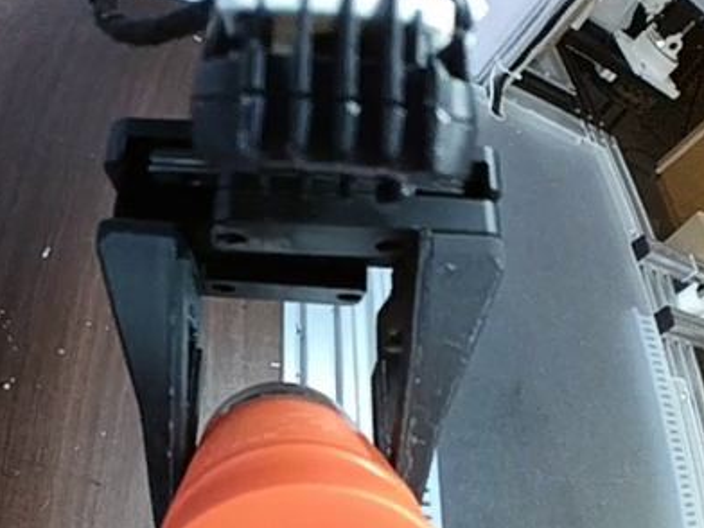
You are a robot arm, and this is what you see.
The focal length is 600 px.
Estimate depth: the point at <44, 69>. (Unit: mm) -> 473 mm
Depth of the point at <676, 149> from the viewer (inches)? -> 112.6 in
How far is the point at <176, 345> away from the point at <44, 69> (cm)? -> 45.5 cm
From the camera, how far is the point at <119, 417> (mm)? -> 356 mm
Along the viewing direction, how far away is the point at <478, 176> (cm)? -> 15.4 cm
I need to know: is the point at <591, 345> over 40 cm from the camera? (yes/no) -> Yes
